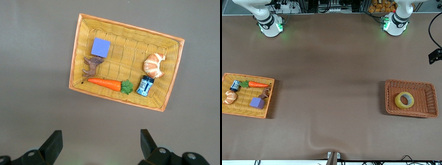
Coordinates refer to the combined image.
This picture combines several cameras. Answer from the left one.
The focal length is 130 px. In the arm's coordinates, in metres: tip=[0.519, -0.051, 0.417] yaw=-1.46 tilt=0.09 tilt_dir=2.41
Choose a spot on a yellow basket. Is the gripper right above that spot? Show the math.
Yellow basket: pixel (77, 51)
Spot straight below the gripper: (113, 80)
Offset right in the picture ≈ -0.132 m
Offset up in the picture ≈ 0.118 m
Picture right, in the arm's axes = (cos(yaw), sin(yaw)) = (cos(-1.46), sin(-1.46)) = (0.111, -0.994)
Picture up, in the arm's axes = (-sin(yaw), cos(yaw)) = (0.994, 0.111)
Move = offset right · picture right + offset up · picture up = -0.132 · (0.111, -0.994) + 0.118 · (0.994, 0.111) = (0.103, 0.144) m
Target = tip + move = (0.519, -0.051) + (0.103, 0.144) = (0.622, 0.093) m
Length of the move = √(0.103² + 0.144²) = 0.177 m
Lined up (within 0.02 m)? 0.177 ≥ 0.02, so no
